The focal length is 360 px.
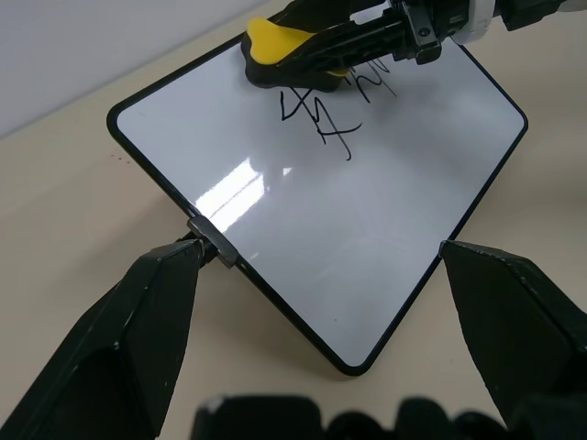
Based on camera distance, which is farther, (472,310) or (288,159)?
(288,159)

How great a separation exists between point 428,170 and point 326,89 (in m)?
0.093

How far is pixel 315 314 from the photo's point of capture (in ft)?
0.653

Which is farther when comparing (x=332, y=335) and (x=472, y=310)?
(x=332, y=335)

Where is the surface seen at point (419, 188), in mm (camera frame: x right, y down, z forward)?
(88, -23, 250)

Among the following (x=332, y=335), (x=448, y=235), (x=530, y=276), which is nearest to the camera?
(x=530, y=276)

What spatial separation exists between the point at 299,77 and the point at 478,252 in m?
0.173

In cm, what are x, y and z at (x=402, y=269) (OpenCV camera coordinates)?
(6.8, 3.0, 22.6)

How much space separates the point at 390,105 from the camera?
262mm

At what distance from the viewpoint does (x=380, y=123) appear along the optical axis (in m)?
0.254

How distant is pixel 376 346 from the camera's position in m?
0.205

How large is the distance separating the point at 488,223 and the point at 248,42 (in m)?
0.208

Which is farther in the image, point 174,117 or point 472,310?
point 174,117

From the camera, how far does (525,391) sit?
0.069 meters

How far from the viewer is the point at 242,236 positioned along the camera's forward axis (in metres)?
0.197

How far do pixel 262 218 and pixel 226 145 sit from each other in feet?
0.158

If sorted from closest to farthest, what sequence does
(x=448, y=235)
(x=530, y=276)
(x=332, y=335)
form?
(x=530, y=276), (x=332, y=335), (x=448, y=235)

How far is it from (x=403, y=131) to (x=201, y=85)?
0.467 ft

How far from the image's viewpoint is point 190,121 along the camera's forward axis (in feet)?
0.674

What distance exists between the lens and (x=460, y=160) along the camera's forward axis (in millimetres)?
272

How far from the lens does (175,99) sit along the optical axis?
8.10 inches

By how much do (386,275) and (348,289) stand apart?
0.029 m

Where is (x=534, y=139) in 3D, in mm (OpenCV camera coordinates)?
(215, -74, 318)
